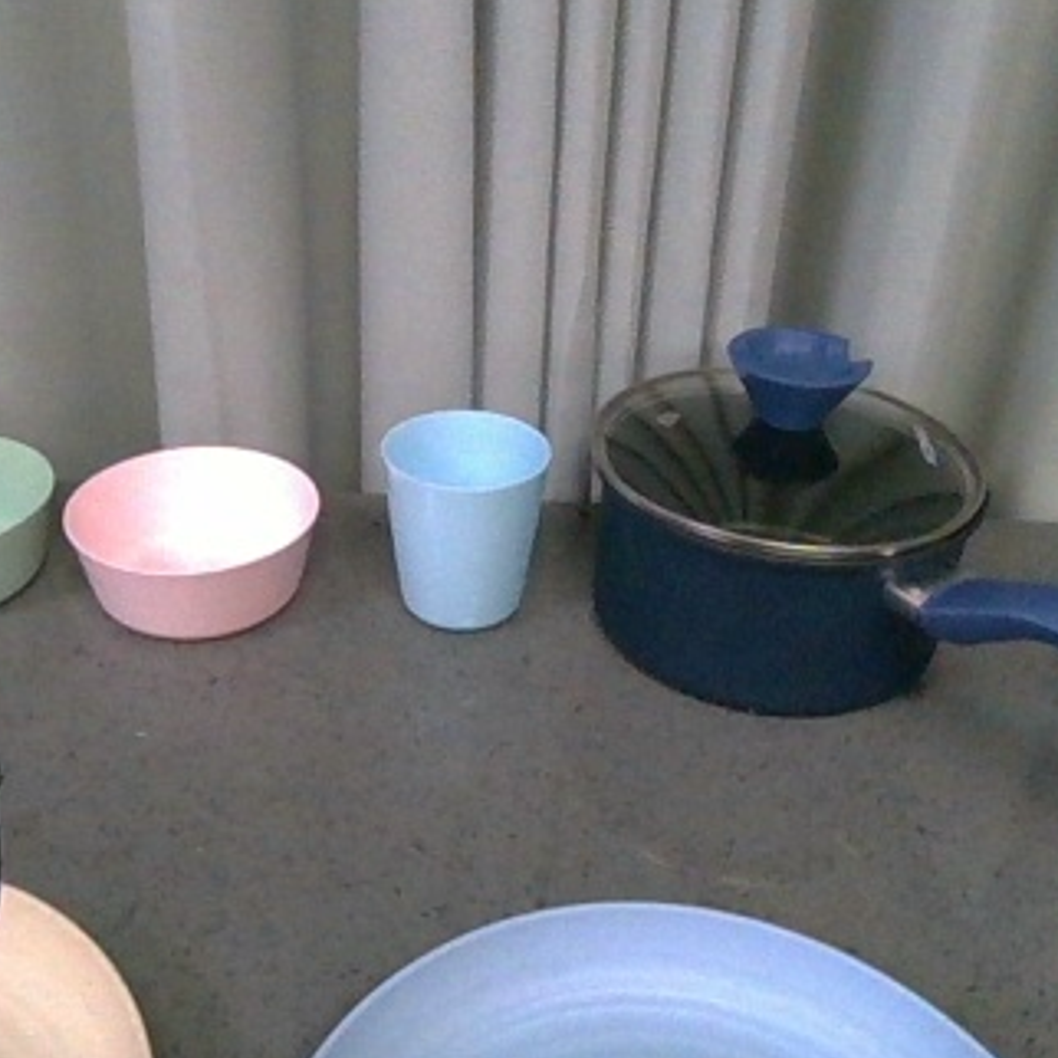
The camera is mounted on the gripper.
Question: Suppose you stand behind the camera facing the same way. Which shoulder, right or left, is the dark blue saucepan closer to?
Answer: right

Question: Could the gripper sweep through the whole left half of the photo and hit the dark blue saucepan?
Answer: no

